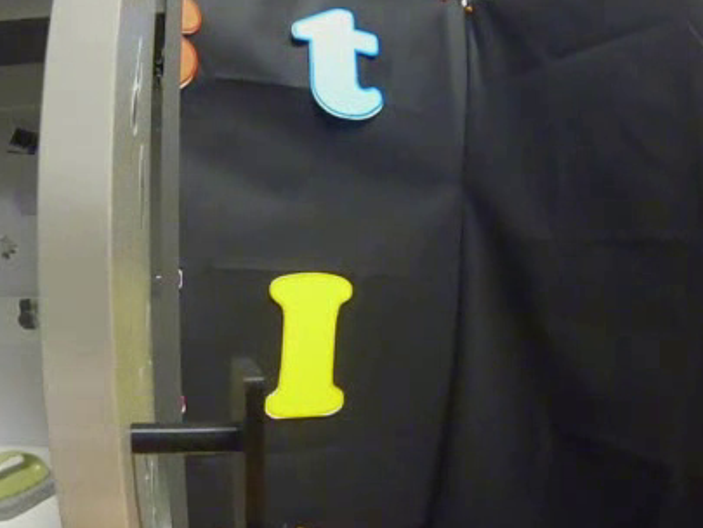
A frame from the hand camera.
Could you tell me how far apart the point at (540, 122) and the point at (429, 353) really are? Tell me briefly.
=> Close to 57.1 cm.
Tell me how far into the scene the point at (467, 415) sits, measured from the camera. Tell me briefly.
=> Close to 112.9 cm.
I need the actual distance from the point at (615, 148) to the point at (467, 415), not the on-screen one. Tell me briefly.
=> Somewhere around 67.3 cm.
